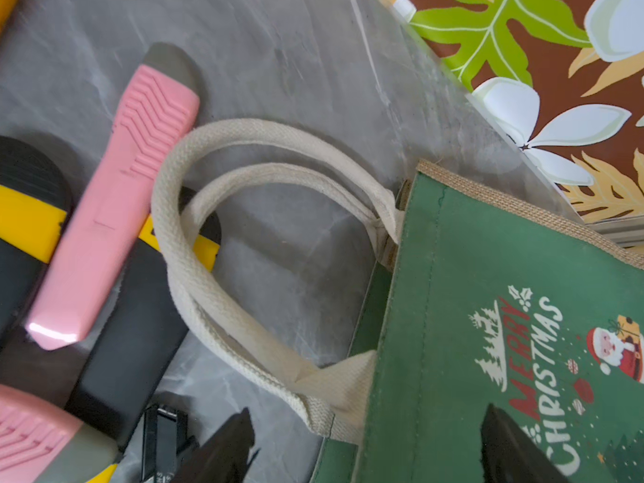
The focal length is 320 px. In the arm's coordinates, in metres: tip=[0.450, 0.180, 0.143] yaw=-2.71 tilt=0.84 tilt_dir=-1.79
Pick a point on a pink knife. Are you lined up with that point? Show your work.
Pink knife: pixel (161, 101)
Spot straight below the gripper: (289, 390)
Gap right in the picture: about -0.062 m
Gap up in the picture: about 0.139 m
Picture right, in the arm's axes = (cos(yaw), sin(yaw)) = (cos(-2.71), sin(-2.71)) = (-0.908, -0.418)
Picture up, in the arm's axes = (-sin(yaw), cos(yaw)) = (0.418, -0.908)
Move = gap right * picture right + gap up * picture up = -0.062 * (-0.908, -0.418) + 0.139 * (0.418, -0.908) = (0.114, -0.100) m
New position = tip + move = (0.450, 0.180) + (0.114, -0.100) = (0.564, 0.080) m
Distance to move = sqrt(0.114^2 + (-0.100)^2) = 0.152 m
Lined up (within 0.02 m)? 0.152 >= 0.02, so no
